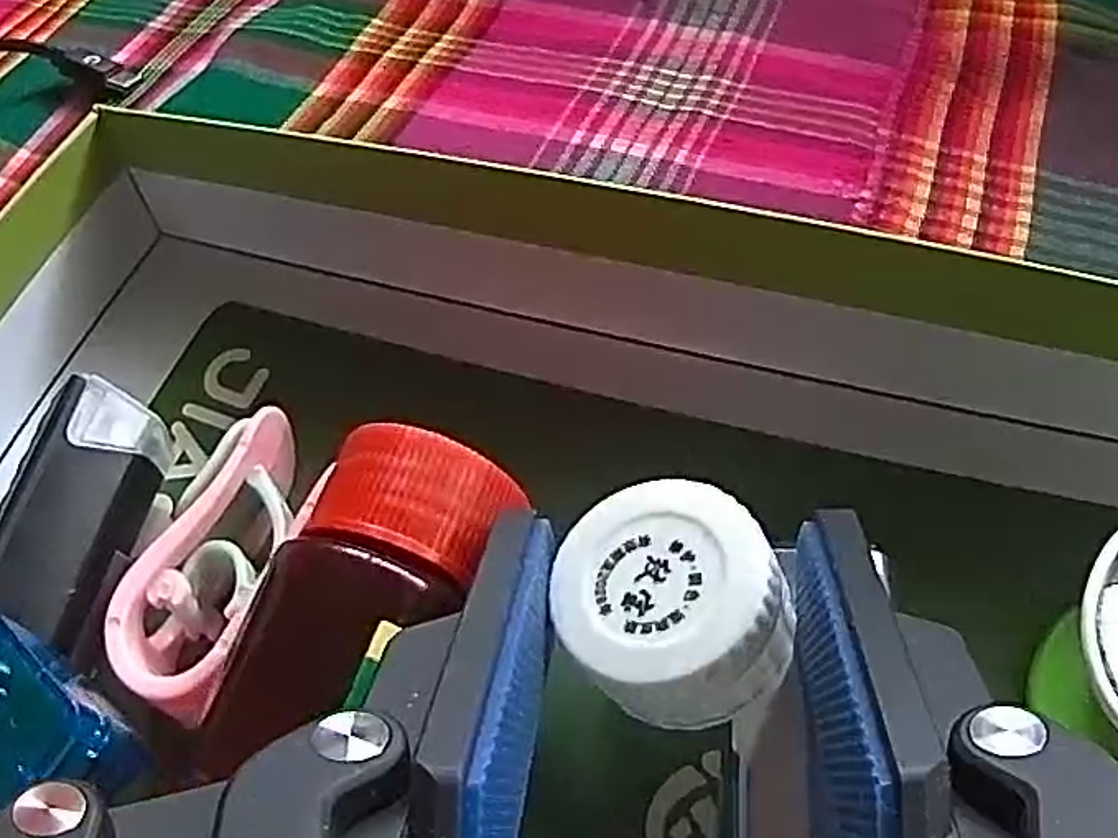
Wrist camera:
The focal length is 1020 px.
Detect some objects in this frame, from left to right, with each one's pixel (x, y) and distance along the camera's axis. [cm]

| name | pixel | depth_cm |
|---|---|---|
| pink scissors | [163, 642] | 11.9 |
| brown bottle red cap | [423, 494] | 12.0 |
| green bottle white cap | [670, 595] | 11.1 |

